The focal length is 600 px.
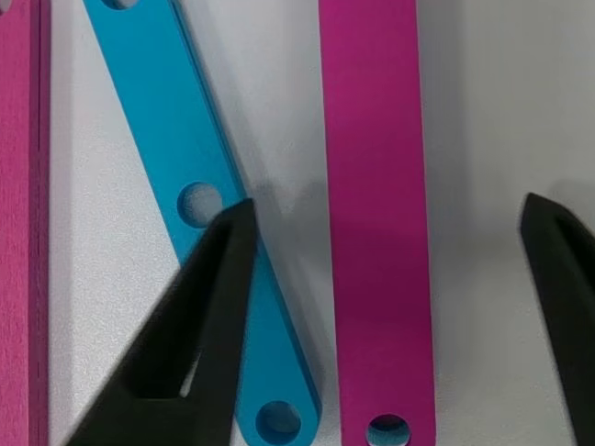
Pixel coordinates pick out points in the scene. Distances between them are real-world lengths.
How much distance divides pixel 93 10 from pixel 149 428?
0.09 metres

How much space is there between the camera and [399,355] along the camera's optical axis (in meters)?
0.12

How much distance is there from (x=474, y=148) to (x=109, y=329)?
0.09m

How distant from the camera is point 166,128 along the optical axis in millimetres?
133

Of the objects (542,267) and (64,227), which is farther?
(64,227)

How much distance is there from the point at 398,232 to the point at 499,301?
2.8 cm

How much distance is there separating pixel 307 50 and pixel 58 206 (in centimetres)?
6.8

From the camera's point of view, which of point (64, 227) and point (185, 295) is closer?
point (185, 295)

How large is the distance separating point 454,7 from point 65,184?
0.10 metres

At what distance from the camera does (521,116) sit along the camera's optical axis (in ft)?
0.42

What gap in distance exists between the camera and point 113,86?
142mm

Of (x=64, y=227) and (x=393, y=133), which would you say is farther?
(x=64, y=227)

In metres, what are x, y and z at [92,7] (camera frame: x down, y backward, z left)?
(-0.047, -0.135, 0.044)

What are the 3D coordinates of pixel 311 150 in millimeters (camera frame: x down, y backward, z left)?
(-16, -134, -3)

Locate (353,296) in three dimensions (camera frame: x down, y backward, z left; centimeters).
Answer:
(1.5, -12.2, -1.2)

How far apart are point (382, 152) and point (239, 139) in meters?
0.03

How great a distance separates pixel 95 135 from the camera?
0.14 meters

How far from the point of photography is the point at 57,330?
0.473 ft

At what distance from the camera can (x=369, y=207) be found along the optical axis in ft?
0.40

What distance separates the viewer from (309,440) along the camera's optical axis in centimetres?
12.8

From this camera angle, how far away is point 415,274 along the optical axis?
0.12 m
